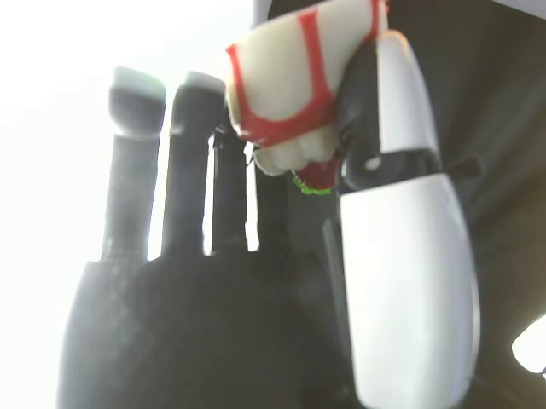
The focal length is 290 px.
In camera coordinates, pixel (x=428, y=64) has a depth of 0.747 m.
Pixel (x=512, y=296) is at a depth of 0.729 m.
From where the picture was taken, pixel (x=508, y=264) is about 0.738 m away.
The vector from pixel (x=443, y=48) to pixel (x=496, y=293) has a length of 0.669 m.
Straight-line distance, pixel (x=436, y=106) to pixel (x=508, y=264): 0.468 m.
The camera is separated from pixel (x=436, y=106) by 0.766 m.
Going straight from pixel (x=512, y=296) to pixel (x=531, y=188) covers 0.282 m.
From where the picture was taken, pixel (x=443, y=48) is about 0.728 m away.
